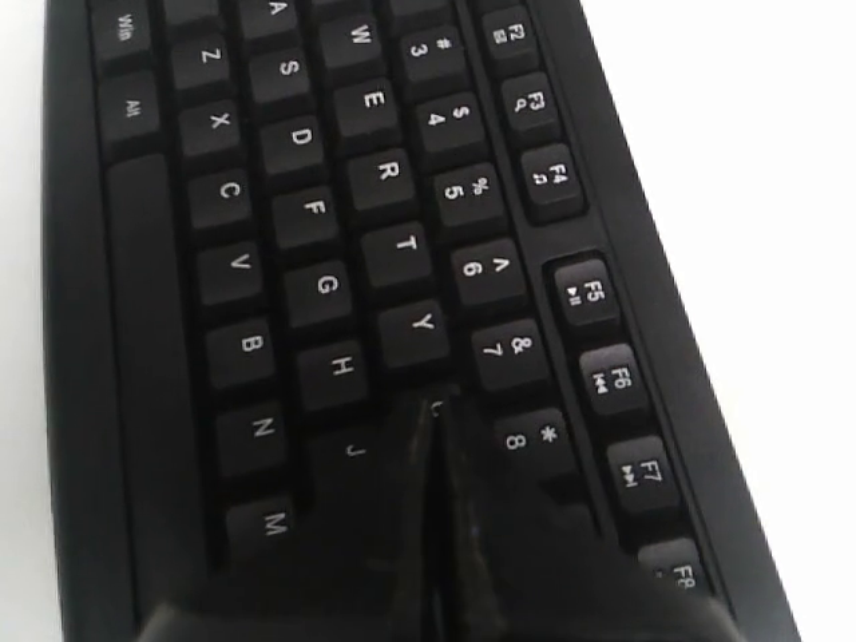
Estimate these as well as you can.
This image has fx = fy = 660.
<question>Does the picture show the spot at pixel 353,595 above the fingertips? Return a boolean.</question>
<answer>false</answer>
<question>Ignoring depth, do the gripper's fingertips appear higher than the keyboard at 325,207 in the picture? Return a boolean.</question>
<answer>false</answer>
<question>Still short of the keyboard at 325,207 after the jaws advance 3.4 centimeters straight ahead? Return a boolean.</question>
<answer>true</answer>
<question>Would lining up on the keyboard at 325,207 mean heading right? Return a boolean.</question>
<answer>false</answer>
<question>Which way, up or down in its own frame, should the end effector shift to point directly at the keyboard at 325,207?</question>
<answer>up</answer>
